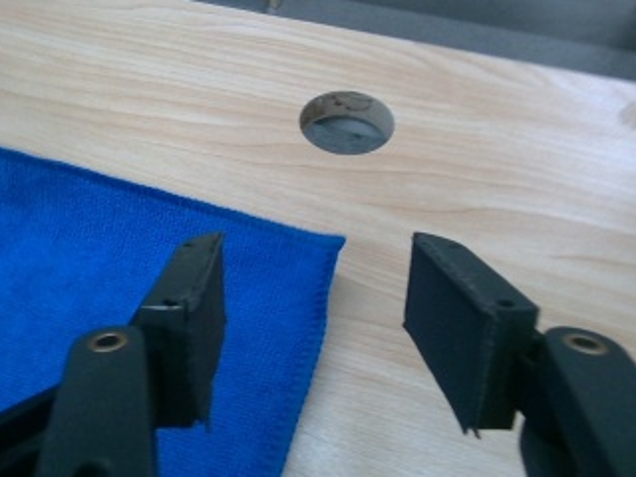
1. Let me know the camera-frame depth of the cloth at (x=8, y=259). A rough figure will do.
Approximately 17 cm
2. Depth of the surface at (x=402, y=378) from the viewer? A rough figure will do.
Approximately 16 cm
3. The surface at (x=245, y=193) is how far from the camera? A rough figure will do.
Approximately 20 cm
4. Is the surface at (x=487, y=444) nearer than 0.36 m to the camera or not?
Yes
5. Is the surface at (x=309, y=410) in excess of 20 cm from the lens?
No
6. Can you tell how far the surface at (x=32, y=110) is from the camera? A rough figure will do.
Approximately 23 cm
